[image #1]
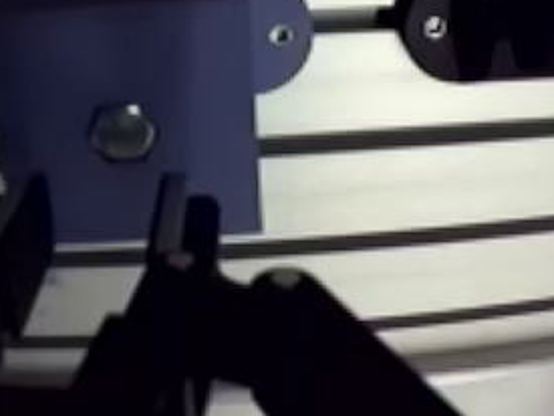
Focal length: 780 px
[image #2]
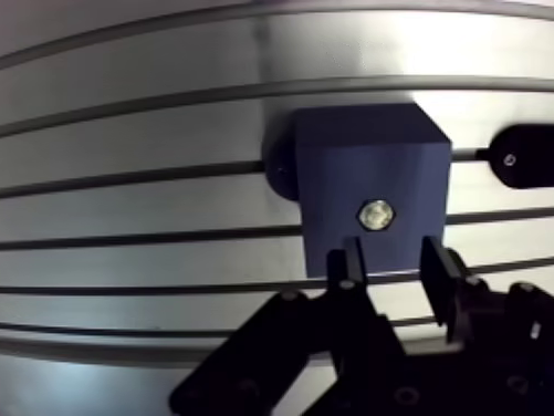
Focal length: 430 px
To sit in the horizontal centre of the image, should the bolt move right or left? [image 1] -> right
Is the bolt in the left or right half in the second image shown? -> right
